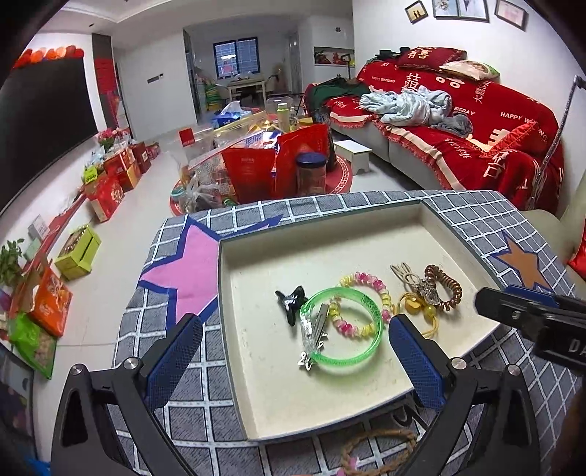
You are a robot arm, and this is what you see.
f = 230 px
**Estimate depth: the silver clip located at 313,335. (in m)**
Approximately 0.184 m.

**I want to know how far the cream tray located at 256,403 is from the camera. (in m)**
Approximately 0.156 m.

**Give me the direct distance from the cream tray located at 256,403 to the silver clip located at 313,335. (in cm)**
Approximately 7.8 cm.

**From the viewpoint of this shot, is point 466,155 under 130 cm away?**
Yep.

